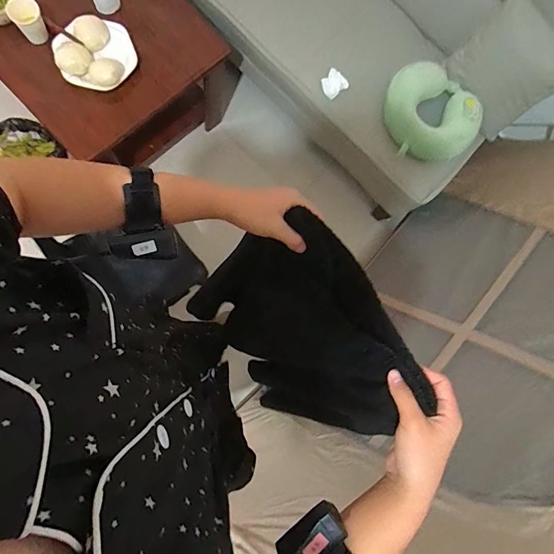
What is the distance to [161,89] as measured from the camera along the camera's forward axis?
40.91 inches

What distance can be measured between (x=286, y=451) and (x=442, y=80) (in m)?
1.16

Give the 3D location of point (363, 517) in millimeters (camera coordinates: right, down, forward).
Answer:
(85, 236, 377)

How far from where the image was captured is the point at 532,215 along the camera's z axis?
44.41 inches

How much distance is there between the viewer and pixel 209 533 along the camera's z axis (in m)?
0.26

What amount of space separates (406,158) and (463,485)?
34.26 inches

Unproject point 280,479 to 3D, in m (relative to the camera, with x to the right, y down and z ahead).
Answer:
(0.010, 0.541, 1.027)

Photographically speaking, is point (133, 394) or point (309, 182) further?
point (309, 182)

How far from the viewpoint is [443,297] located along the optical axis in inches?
45.54

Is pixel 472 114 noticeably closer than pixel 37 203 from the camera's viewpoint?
No

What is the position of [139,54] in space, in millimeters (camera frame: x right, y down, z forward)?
(-370, -598, 1030)

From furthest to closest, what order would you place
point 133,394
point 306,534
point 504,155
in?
point 504,155 > point 306,534 > point 133,394

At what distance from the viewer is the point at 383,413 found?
0.43 meters

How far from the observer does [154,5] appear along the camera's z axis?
105.5 centimetres

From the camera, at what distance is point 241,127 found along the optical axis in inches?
57.41

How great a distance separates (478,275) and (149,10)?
1.19m

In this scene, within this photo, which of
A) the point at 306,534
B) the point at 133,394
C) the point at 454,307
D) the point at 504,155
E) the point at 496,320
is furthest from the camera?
the point at 504,155

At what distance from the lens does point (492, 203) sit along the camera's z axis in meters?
1.23

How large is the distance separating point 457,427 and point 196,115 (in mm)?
1292

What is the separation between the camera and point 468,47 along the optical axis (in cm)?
111.9

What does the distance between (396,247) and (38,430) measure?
1.35 meters

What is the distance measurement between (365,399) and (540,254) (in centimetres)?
86.1

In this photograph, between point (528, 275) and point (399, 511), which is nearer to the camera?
point (399, 511)
